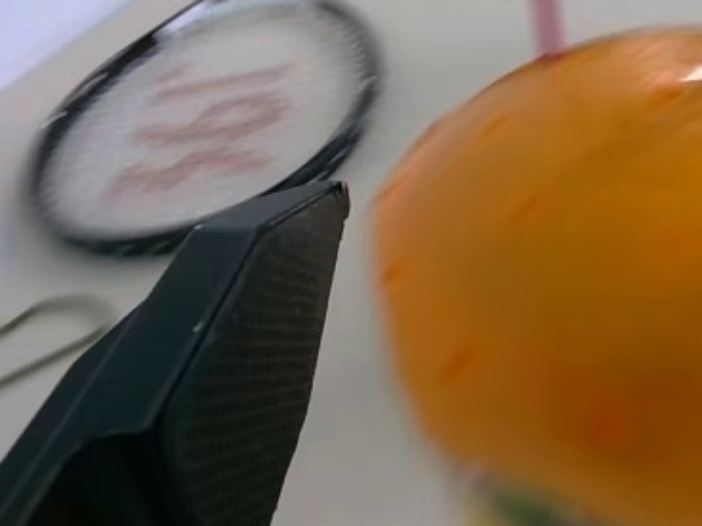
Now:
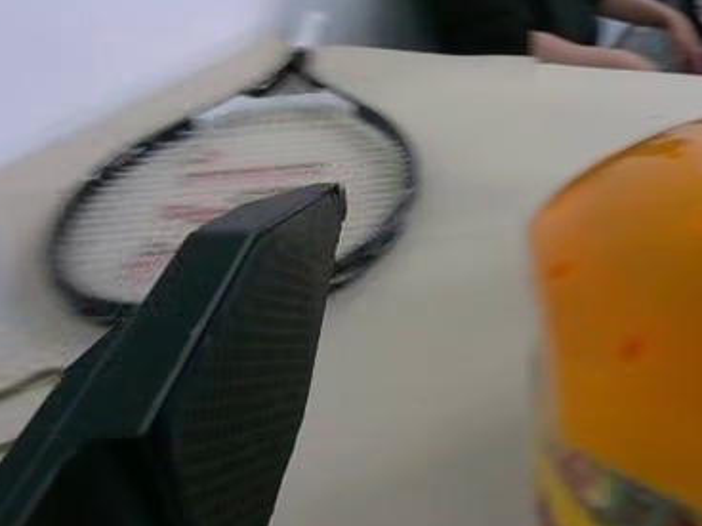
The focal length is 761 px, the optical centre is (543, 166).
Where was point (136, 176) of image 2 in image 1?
[108, 100]
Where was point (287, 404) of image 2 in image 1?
on the gripper
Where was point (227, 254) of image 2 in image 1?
on the gripper
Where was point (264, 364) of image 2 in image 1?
on the gripper
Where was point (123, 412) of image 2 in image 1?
on the gripper
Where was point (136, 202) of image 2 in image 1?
[108, 128]
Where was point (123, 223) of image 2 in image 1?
[96, 152]
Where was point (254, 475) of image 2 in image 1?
on the gripper
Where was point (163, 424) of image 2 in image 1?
on the gripper
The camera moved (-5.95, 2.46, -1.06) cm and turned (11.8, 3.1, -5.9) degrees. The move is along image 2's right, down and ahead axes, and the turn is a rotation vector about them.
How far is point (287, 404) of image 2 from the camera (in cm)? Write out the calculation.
Match in image 1: it moves with the camera, so can't triangulate
Depth ≈ 8.0 cm
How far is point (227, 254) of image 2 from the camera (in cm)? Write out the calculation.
Match in image 1: it moves with the camera, so can't triangulate
Depth ≈ 7.2 cm
